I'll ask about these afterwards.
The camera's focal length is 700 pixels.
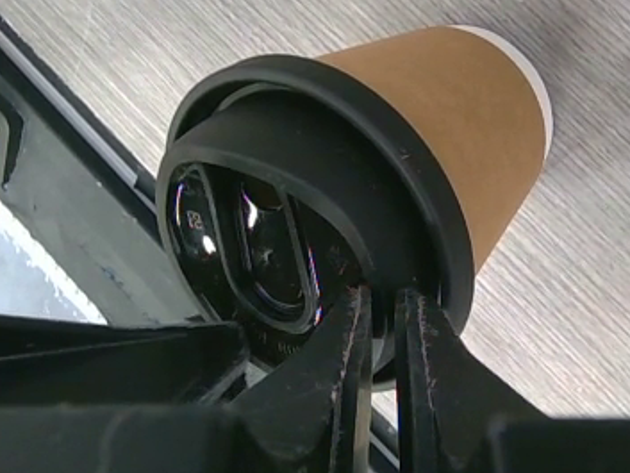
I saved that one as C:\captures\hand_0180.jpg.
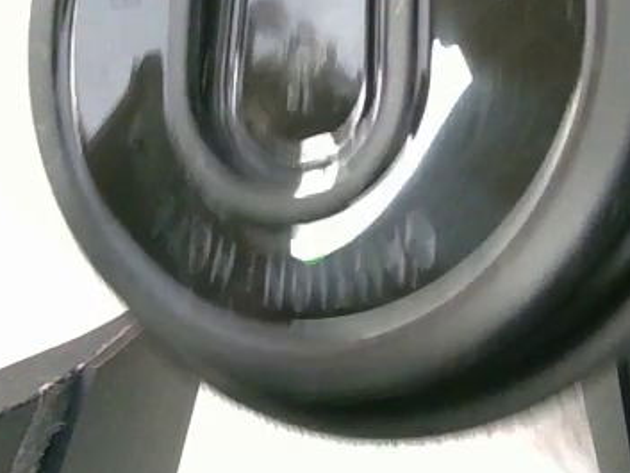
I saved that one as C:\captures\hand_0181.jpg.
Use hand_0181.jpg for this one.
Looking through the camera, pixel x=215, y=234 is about 78 mm away.
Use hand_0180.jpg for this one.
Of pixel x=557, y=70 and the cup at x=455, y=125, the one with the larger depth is pixel x=557, y=70.
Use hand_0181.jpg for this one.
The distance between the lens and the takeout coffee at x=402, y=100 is 67 mm.
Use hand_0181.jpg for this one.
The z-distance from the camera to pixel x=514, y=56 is 62 mm.
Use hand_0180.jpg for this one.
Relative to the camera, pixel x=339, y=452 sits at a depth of 85 mm.
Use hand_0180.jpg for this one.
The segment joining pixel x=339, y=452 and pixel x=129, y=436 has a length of 53 mm.
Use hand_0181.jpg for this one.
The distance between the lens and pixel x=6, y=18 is 238 mm.
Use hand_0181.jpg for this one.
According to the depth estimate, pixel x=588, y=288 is 63 mm from the camera.
